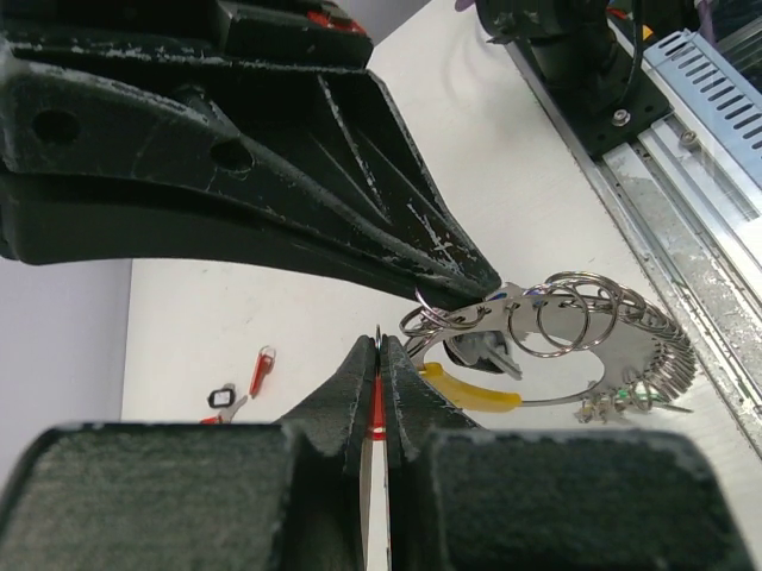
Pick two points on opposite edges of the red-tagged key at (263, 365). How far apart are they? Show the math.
True span ≈ 5.8 cm
Opposite edges: (253, 396), (270, 347)
Span in the image = √((270 - 253)² + (396 - 347)²) = 52 px
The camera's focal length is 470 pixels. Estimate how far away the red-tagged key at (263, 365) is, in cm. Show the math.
Depth = focal length × true span / span in the image = 470 × 5.8 / 52 = 52.4 cm
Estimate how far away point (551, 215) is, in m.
0.403
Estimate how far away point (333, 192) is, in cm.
12.7
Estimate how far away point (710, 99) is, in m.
0.361
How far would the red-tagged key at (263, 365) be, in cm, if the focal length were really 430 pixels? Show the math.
Depth = focal length × true span / span in the image = 430 × 5.8 / 52 = 48.0 cm
